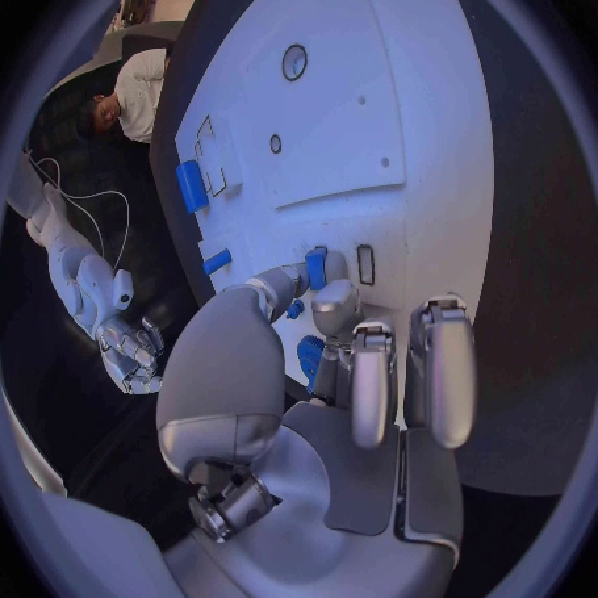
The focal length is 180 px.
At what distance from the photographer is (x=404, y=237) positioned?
9.5 cm

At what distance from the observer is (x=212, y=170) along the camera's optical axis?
0.164m

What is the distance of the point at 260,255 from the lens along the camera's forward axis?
198mm

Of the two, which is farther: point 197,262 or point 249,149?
point 197,262

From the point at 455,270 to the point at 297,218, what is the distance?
0.396 feet

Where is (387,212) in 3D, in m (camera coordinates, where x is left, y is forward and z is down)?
(-0.054, 0.098, -0.044)

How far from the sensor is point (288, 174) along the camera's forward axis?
12.3 cm

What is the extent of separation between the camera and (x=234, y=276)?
241 mm

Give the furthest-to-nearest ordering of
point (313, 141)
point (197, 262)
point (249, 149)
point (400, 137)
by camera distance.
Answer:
point (197, 262), point (249, 149), point (313, 141), point (400, 137)

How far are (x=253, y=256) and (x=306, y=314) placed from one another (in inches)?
3.37

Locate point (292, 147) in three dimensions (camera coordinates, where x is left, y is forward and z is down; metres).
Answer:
(0.005, 0.111, -0.087)

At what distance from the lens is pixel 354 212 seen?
11.1cm

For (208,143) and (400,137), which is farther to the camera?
(208,143)

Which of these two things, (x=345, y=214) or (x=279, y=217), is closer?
(x=345, y=214)

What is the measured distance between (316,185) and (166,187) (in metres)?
0.459

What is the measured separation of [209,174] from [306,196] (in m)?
0.130

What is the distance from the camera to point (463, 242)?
0.073 m

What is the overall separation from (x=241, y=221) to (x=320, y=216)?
0.359 feet

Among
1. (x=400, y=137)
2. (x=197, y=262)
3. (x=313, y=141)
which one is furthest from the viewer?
(x=197, y=262)

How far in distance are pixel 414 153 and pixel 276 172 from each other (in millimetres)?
99

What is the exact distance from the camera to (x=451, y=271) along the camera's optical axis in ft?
0.275

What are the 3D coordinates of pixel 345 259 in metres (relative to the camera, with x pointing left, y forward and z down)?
(-0.033, 0.124, -0.023)

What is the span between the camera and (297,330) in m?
0.217
